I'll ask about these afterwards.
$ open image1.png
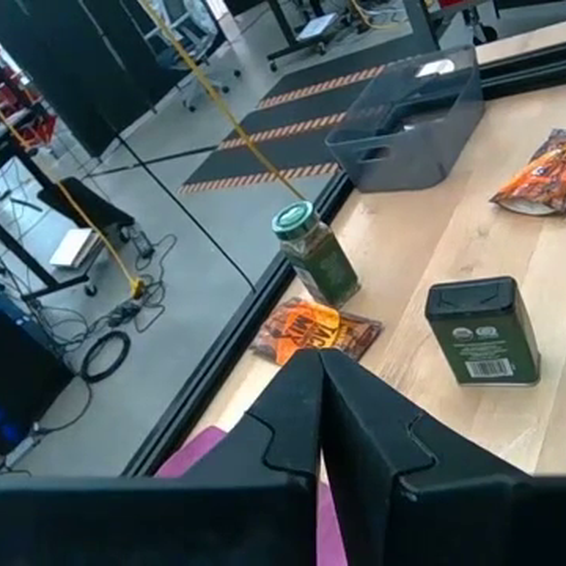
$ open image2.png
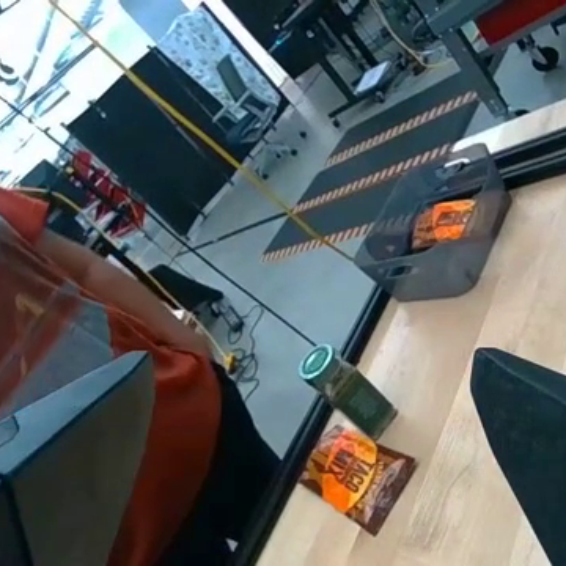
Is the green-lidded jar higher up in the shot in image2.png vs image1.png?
no
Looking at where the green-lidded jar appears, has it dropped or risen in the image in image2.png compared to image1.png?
dropped
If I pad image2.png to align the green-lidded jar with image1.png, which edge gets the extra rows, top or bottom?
bottom
